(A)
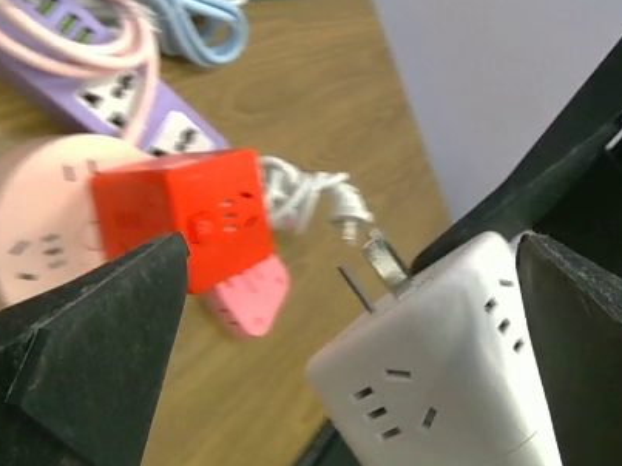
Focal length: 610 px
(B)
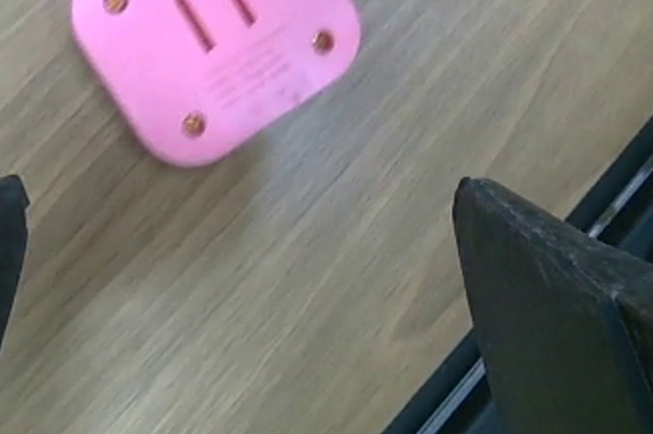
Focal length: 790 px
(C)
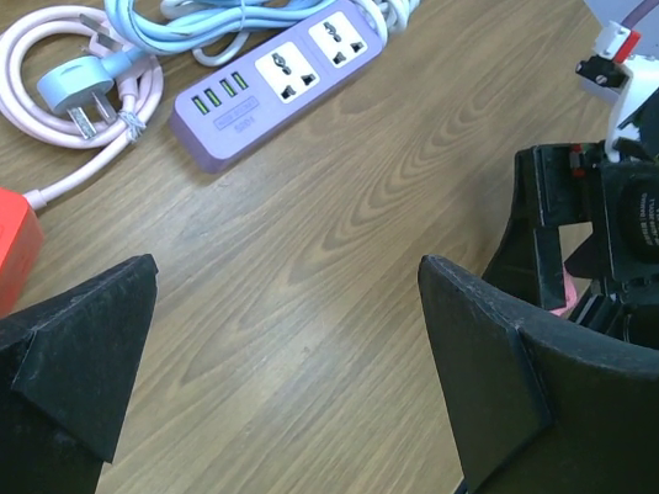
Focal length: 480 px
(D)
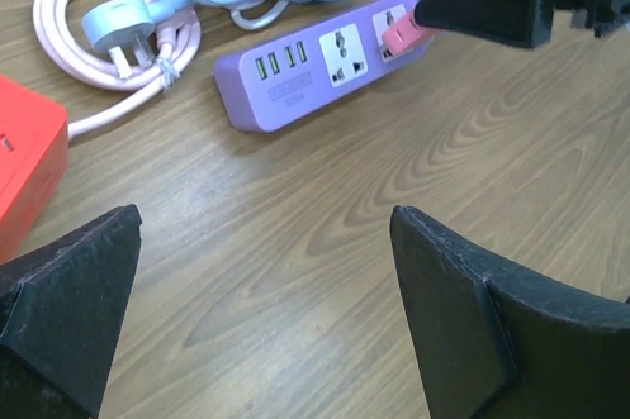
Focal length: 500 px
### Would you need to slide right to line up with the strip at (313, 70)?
yes

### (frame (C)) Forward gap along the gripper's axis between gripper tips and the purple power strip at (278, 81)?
0.181 meters more.

